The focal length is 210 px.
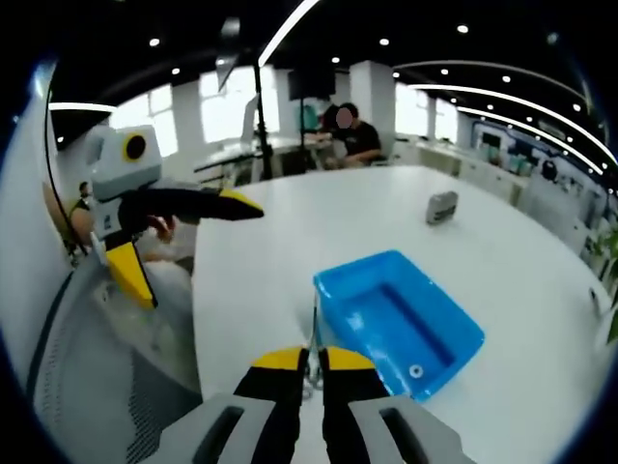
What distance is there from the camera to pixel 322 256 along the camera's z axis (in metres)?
0.339

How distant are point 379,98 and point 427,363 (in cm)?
384.8

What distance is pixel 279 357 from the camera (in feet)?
0.276

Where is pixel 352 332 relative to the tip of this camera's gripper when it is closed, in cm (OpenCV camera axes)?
(3.1, 1.1, 3.7)

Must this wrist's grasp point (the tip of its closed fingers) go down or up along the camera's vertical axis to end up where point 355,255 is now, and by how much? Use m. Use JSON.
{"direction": "up", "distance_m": 0.046}

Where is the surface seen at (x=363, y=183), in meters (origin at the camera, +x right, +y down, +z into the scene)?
(0.180, -0.221, 0.677)

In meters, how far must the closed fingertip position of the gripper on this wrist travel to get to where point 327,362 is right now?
0.044

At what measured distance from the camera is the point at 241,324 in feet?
0.750

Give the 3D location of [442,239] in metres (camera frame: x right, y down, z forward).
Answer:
(0.276, -0.015, 0.372)

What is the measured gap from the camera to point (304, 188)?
63.2 cm

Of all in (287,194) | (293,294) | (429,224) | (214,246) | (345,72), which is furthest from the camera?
(345,72)

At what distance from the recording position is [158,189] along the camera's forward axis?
0.147m

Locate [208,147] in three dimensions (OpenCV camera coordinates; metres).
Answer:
(-1.952, -1.862, 3.186)

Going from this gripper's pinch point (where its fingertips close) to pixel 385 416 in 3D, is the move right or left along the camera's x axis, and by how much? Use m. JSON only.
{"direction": "right", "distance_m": 0.020}

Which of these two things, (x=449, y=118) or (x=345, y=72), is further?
(x=449, y=118)

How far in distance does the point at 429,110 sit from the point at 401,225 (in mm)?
5442

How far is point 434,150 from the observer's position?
2182 mm

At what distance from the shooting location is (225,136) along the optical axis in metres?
3.209

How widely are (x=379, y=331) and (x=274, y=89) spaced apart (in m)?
4.285

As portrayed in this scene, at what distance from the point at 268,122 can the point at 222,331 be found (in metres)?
4.084

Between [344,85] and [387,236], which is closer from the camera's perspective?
[387,236]

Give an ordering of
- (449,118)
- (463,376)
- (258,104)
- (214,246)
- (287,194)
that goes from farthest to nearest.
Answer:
(449,118), (258,104), (287,194), (214,246), (463,376)

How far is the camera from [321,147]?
78.36 inches

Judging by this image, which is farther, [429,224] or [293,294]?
[429,224]

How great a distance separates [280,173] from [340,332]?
265.6 centimetres

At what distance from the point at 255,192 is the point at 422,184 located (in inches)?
24.59

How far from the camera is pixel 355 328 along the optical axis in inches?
8.59
